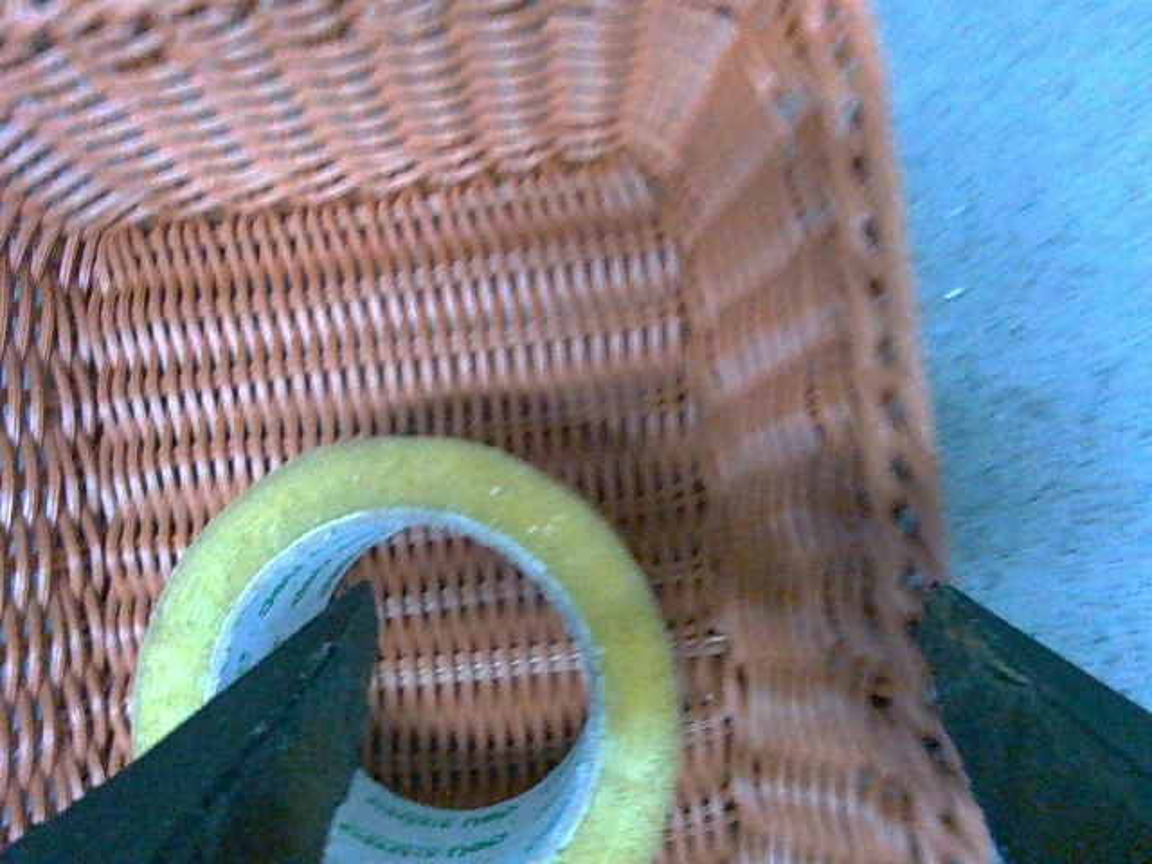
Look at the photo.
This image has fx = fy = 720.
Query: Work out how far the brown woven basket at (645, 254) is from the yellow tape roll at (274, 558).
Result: 12.0cm
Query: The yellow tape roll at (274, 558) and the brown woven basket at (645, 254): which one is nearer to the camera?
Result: the yellow tape roll
